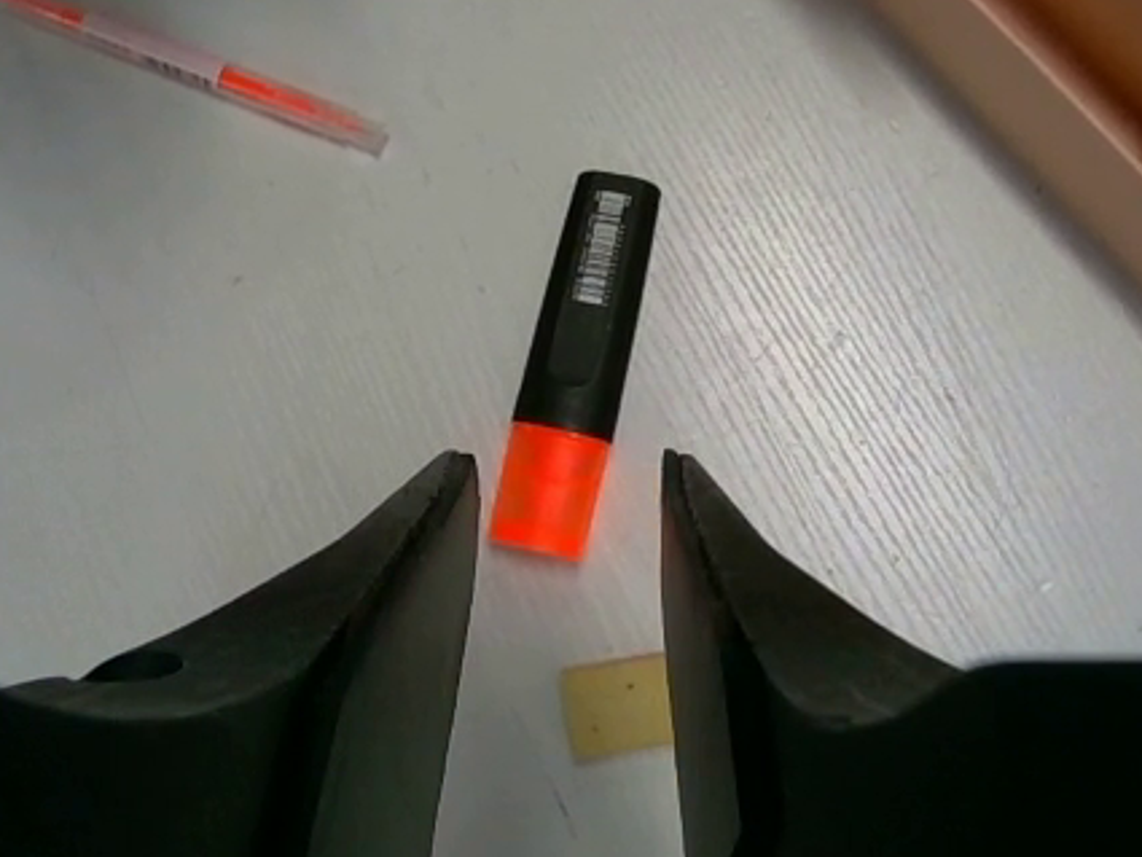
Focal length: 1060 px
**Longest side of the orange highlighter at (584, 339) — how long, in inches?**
4.1

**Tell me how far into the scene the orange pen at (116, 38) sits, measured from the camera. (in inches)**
12.4

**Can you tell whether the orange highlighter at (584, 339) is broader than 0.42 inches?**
Yes.

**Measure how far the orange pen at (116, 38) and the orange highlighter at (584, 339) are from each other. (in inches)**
6.8

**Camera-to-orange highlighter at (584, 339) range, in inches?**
11.0

